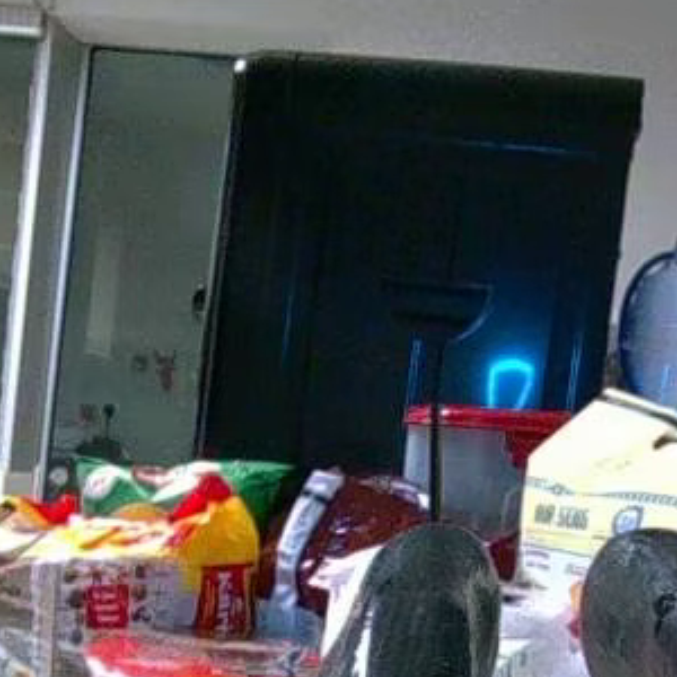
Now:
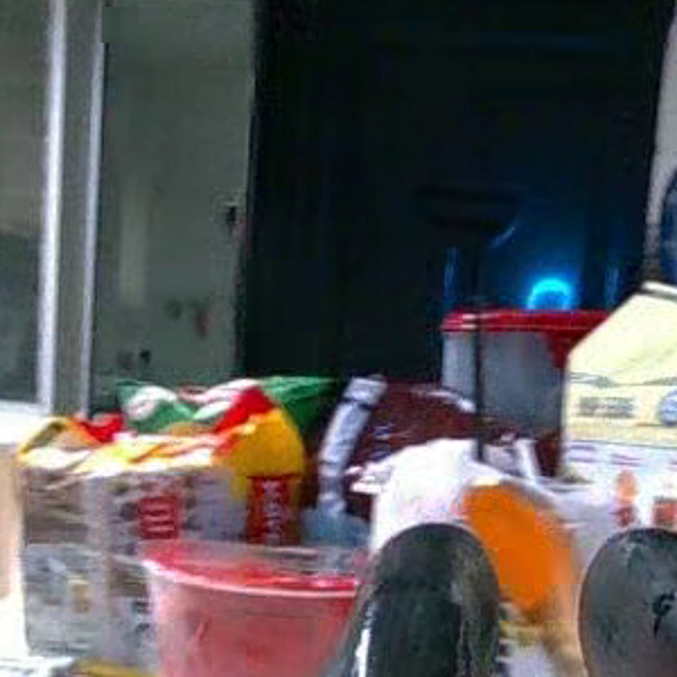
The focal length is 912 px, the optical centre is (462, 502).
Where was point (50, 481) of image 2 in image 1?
out of view
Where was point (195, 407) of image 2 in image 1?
[152, 489]
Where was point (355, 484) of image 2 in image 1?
[309, 578]
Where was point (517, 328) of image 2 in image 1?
[478, 426]
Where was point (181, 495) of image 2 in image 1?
[131, 585]
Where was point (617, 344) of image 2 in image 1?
[575, 450]
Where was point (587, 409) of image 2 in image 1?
[544, 516]
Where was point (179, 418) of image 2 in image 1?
[135, 499]
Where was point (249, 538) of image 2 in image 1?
[199, 630]
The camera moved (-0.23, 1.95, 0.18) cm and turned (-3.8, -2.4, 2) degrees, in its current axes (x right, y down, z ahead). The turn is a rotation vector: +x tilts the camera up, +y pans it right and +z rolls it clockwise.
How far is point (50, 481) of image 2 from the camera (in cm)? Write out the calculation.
Match in image 1: out of view, so can't triangulate
Depth by eye ≈ 49.3 cm
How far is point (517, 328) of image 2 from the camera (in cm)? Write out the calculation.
Match in image 1: (478, 426)
Lens distortion: small
Corrected for the turn = (478, 426) rotated by (3.8, 2.4, -2) degrees = (513, 363)
Parallax in y = 363 - 328 = 35 px
Pixels from centre = 363 - 502 = -139 px
Depth = (focal length · move down - pixels from centre · move ahead) / parallax = (912 · 1.95 - (-139) · 0.18) / 35 = (1778.4 - (-25.02)) / 35 = 1803.42 / 35 = 51.5 cm
